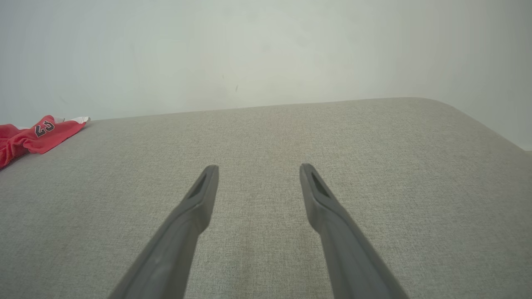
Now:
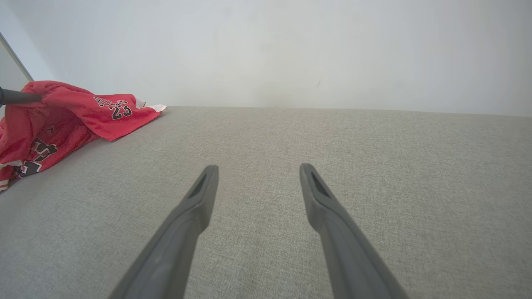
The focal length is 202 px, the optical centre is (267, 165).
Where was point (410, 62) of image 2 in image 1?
[303, 65]
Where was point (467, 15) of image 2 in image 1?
[336, 27]
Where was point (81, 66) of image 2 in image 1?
out of view
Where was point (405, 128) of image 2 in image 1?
[292, 115]
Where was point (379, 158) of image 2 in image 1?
[269, 137]
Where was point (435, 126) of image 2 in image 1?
[315, 111]
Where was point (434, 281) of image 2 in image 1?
[292, 207]
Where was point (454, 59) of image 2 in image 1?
[333, 61]
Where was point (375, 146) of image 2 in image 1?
[267, 130]
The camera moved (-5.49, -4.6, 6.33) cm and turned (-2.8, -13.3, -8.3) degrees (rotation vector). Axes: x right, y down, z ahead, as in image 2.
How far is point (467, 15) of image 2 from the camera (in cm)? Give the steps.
Same point in image 1: (336, 27)
Lens distortion: too large to triangulate
Estimated depth ~ 36.2 cm
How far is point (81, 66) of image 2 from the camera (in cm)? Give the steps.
Same point in image 1: out of view, so can't triangulate
Estimated depth ~ 76.6 cm
